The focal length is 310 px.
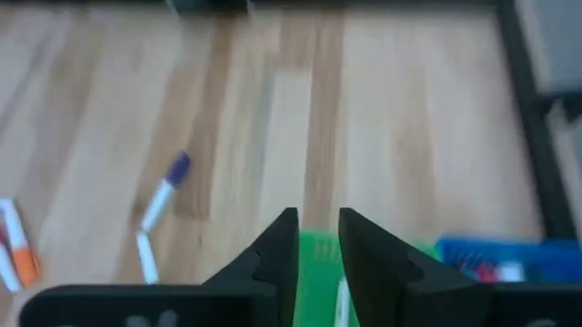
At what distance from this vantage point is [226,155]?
0.330 metres

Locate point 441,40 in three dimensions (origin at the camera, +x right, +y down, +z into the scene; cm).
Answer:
(18.4, -15.1, 37.8)

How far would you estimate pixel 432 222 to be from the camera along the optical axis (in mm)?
295

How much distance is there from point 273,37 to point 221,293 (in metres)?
0.395

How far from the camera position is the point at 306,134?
335 mm

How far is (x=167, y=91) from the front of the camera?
0.364 m

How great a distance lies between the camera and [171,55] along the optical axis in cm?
38.5

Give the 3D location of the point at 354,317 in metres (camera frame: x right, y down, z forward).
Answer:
(0.054, 0.132, 0.263)

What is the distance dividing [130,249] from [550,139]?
0.435m

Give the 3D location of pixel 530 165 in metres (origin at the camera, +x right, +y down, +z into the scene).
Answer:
(0.244, 0.003, 0.314)

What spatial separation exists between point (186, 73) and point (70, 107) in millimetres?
141

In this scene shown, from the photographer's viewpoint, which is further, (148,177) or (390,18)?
(390,18)

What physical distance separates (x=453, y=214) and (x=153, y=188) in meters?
0.301

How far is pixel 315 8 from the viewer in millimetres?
405

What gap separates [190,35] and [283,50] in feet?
0.405

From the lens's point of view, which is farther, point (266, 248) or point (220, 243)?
point (220, 243)

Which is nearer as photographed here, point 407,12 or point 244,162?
point 244,162

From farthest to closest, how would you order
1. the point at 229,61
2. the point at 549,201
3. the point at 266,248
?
the point at 229,61
the point at 549,201
the point at 266,248

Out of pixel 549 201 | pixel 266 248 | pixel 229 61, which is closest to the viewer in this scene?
pixel 266 248

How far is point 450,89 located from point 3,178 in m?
0.505

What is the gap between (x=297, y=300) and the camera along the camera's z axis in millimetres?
270

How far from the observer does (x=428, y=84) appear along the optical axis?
13.97 inches

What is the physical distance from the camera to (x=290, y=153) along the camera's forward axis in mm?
328
